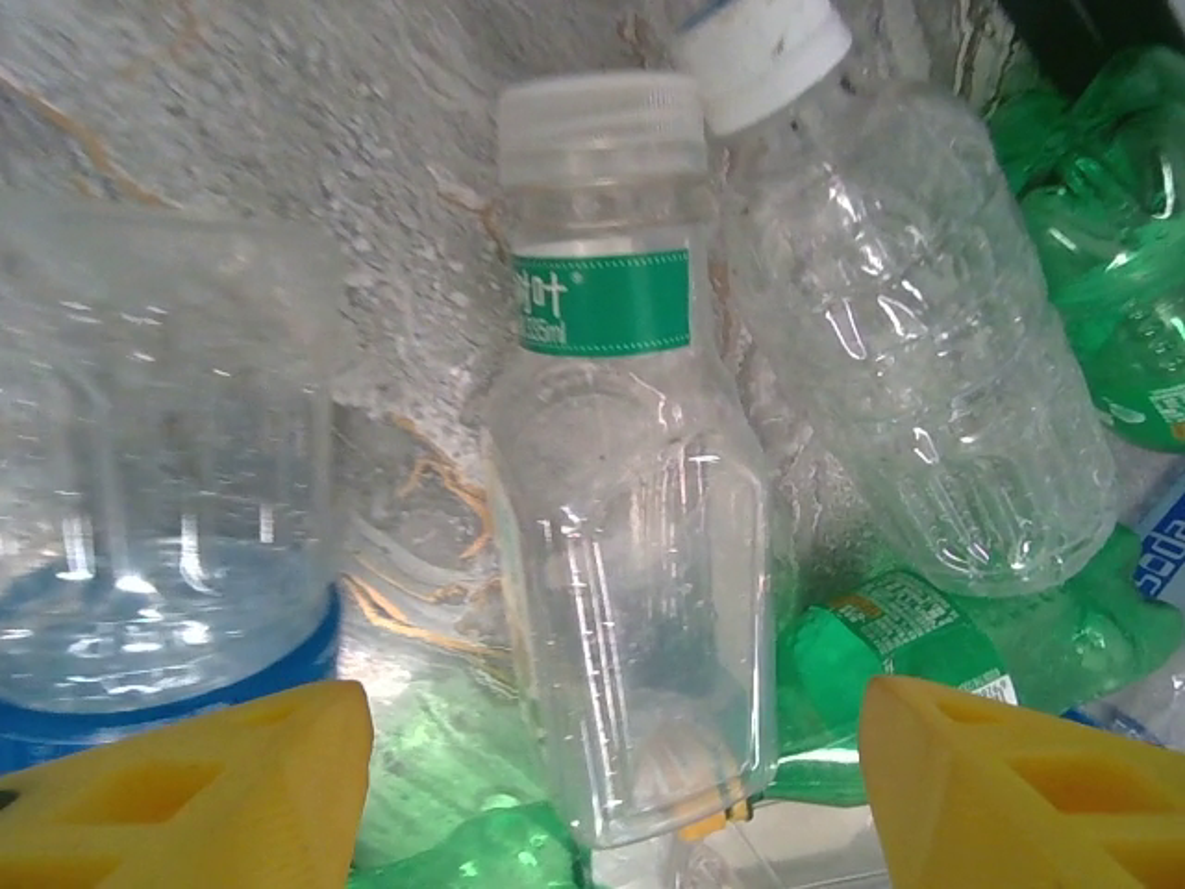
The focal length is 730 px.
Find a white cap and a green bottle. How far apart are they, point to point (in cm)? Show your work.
White cap: at (619, 125), depth ≈ 12.7 cm
Green bottle: at (1063, 647), depth ≈ 20.2 cm
Gap in the image plane ≈ 17.0 cm
Depth gap = 20.2 − 12.7 = 7.5 cm
Straight-line distance = √(gap in the image plane² + depth gap²) = √(17.0² + 7.5²) = 18.6 cm
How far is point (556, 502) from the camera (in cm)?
13.9
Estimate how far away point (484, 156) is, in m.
0.162
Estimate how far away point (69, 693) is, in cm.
11.2
